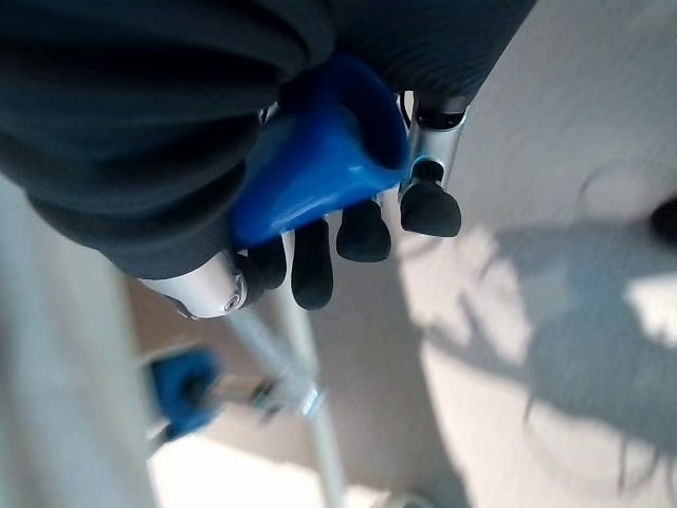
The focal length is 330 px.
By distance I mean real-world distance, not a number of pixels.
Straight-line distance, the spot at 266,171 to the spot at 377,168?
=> approx. 0.028 metres
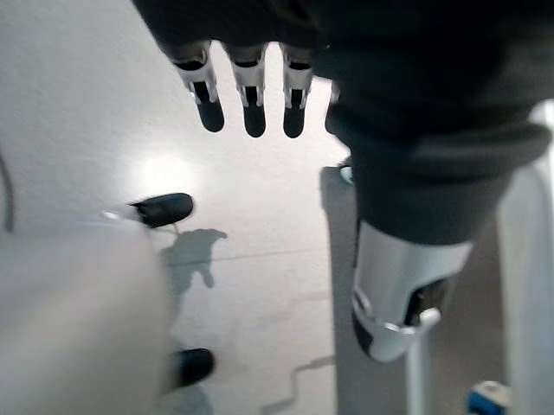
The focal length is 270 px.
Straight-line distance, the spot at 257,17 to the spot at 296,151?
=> approx. 0.686 metres
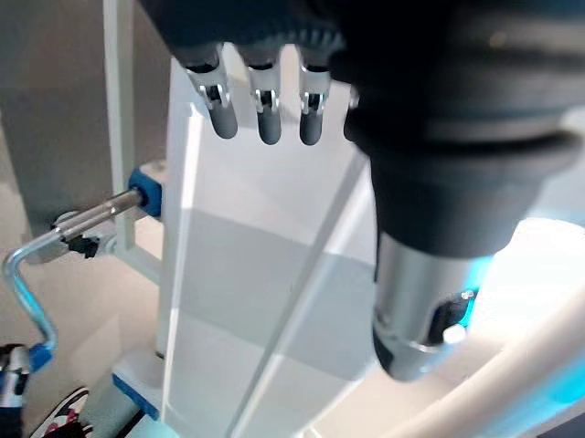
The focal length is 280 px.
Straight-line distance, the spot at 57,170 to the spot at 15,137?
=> approx. 0.079 metres
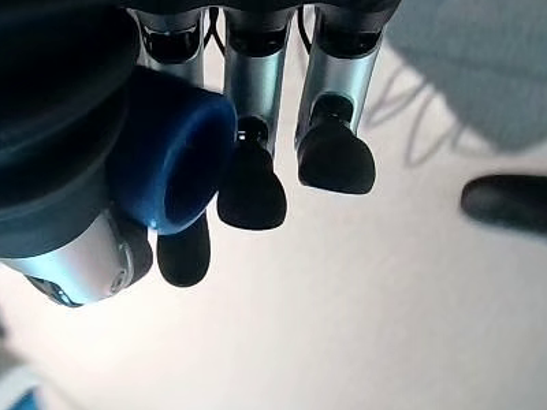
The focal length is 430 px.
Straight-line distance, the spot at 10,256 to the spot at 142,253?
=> approx. 0.030 metres
